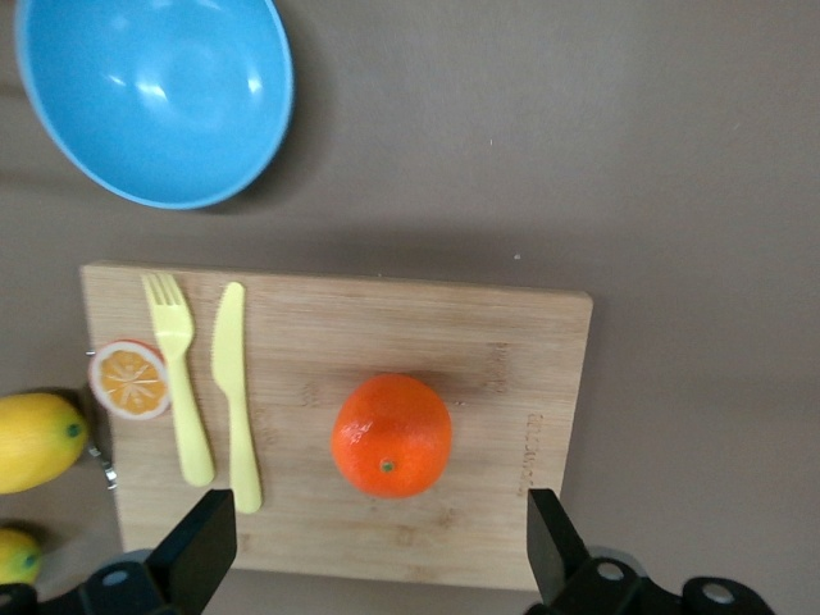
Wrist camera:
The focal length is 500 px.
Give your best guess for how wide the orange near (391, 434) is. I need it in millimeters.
around 72 millimeters

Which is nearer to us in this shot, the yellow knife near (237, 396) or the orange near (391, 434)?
the orange

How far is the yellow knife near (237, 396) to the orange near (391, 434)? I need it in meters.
around 0.121 meters

